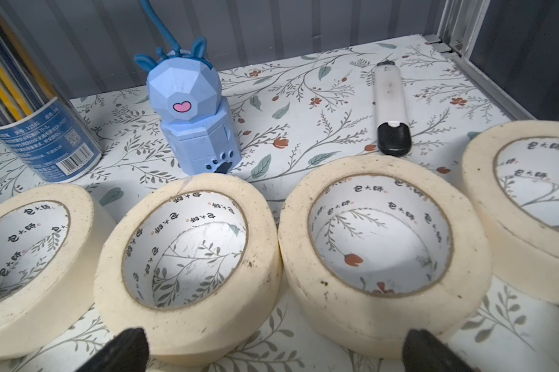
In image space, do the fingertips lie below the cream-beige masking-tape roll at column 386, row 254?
yes
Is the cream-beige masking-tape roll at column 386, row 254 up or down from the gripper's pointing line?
down
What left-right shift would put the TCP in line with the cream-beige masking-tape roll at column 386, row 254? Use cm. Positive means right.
7.4
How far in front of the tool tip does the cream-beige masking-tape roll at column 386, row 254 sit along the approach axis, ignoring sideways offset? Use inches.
3.5
